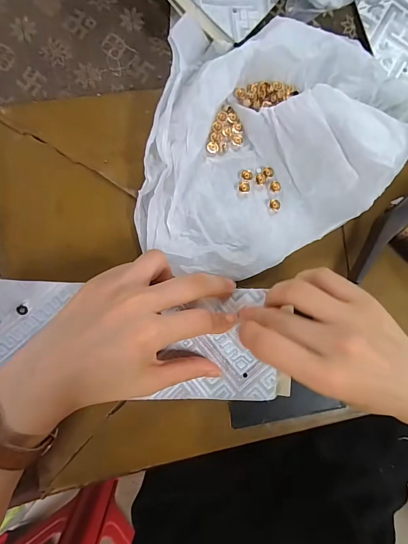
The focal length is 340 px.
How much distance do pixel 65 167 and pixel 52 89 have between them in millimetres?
77

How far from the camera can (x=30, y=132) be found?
294 mm

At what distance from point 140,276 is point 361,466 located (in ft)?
1.251

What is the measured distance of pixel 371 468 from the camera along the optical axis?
1.360 ft

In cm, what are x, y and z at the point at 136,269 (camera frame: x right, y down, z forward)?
(-4.7, -0.1, 24.4)

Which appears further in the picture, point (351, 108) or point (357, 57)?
point (357, 57)

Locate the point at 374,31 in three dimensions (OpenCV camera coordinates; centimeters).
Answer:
(16.5, -23.2, 33.4)

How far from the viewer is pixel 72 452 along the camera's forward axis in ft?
0.885

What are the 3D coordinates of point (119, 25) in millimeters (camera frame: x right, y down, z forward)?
(-76, -222, 321)

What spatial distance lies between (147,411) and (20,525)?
0.965 m

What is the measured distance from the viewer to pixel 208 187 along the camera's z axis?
0.301 m

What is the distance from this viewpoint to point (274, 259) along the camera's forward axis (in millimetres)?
294

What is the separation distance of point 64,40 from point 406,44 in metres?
0.317

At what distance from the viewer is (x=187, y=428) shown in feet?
0.924

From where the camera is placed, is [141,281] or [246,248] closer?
[141,281]

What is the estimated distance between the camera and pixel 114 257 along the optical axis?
0.289 m

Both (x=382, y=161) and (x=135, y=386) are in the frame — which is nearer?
(x=135, y=386)

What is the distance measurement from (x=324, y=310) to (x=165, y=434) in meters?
0.169

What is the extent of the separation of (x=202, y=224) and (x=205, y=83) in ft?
0.360

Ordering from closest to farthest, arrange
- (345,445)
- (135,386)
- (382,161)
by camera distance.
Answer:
(135,386) < (382,161) < (345,445)

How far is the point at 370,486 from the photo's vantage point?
1.345ft

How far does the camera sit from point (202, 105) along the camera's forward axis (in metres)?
0.274

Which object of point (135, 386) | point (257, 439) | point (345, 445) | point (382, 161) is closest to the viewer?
point (135, 386)
